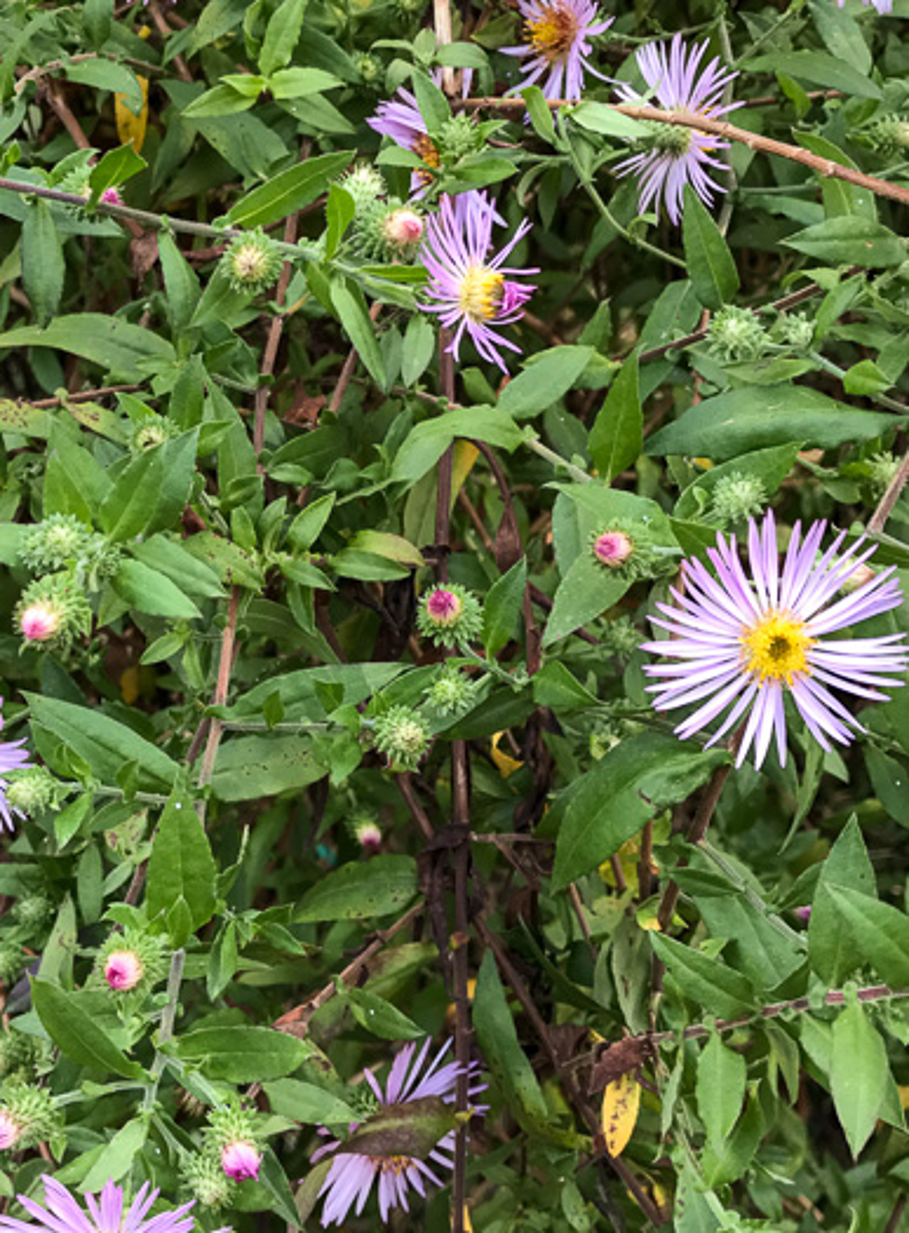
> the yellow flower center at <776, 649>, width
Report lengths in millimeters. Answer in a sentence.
A gripper closing on the yellow flower center at <776, 649> needs an opening of about 14mm.
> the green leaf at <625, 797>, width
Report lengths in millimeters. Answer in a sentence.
The breadth of the green leaf at <625, 797> is about 15mm.
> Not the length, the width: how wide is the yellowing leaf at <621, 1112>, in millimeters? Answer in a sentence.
The real-world width of the yellowing leaf at <621, 1112> is close to 7mm.
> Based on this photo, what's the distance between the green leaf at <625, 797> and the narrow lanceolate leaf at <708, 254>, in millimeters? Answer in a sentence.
The distance from the green leaf at <625, 797> to the narrow lanceolate leaf at <708, 254> is 114mm.
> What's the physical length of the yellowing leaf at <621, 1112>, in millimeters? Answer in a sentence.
A ruler laid along the yellowing leaf at <621, 1112> would read about 18mm.
